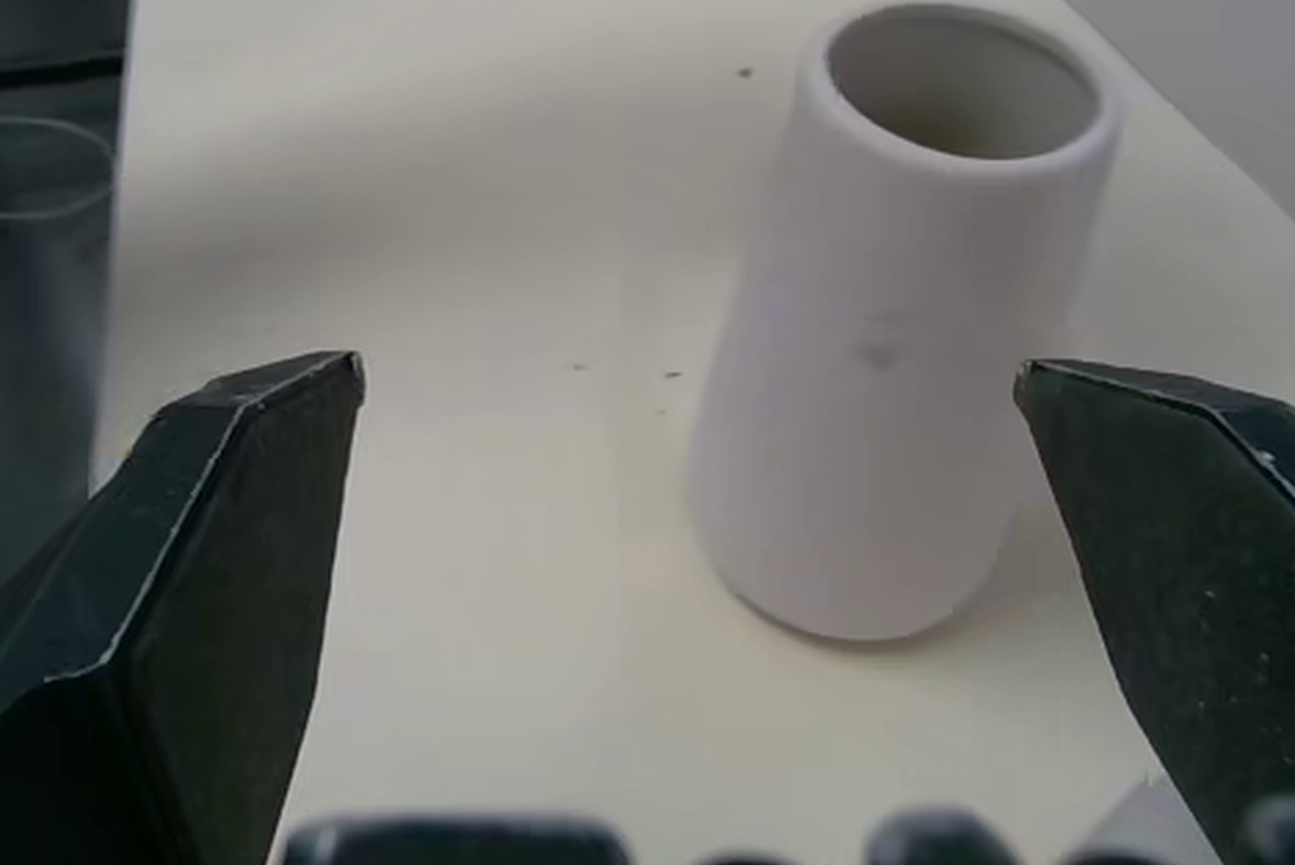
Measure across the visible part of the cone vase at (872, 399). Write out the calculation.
Physical span ≈ 14.9 cm
Endpoints: (808, 635), (979, 8)
Span in the image = √((979 - 808)² + (635 - 8)²) = 650 px
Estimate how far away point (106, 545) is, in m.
0.063
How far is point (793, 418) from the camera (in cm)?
23.0
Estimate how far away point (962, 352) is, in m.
0.206
